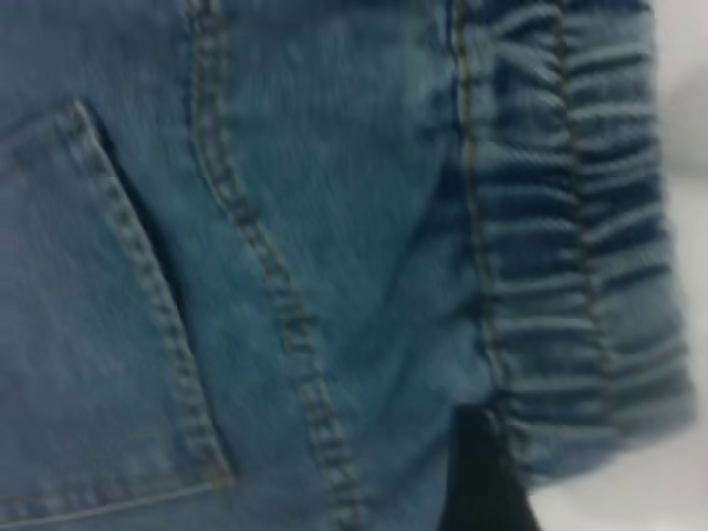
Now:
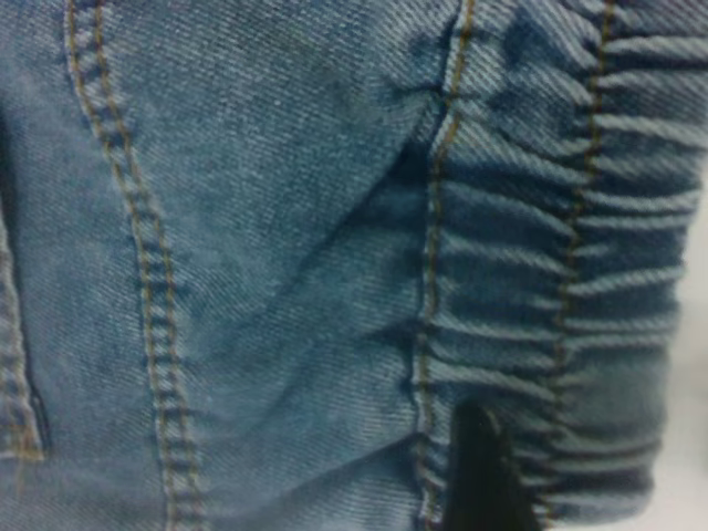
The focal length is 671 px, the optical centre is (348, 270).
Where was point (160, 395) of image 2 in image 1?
[311, 407]
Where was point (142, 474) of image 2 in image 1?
[306, 472]
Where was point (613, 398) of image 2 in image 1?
[647, 320]
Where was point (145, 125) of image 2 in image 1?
[265, 204]
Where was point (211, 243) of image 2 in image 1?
[326, 278]
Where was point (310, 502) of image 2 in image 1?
[439, 462]
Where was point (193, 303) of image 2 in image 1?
[322, 326]
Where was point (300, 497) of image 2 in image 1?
[430, 460]
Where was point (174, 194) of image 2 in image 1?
[293, 249]
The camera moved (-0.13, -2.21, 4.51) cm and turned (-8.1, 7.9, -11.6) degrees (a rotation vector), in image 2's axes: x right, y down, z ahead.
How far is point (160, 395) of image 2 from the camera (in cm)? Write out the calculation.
Match in image 1: (311, 407)
Lens distortion: small
Corrected for the turn = (311, 407) rotated by (8.1, -7.9, 11.6) degrees = (201, 293)
Disparity in y = 293 - 395 = -102 px
Pixels from centre = 293 - 270 = 23 px
Depth = (focal length * move down - pixels from centre * move ahead) / disparity = (671 * (-2.21) - 23 * 4.51) / (-102) = (-1482.91 - 103.73) / (-102) = -1586.64 / (-102) = 15.6 cm
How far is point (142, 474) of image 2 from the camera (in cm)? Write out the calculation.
Match in image 1: (306, 472)
Lens distortion: small
Corrected for the turn = (306, 472) rotated by (8.1, -7.9, 11.6) degrees = (185, 354)
Disparity in y = 354 - 474 = -120 px
Pixels from centre = 354 - 270 = 84 px
Depth = (focal length * move down - pixels from centre * move ahead) / disparity = (671 * (-2.21) - 84 * 4.51) / (-120) = (-1482.91 - 378.84) / (-120) = -1861.75 / (-120) = 15.5 cm
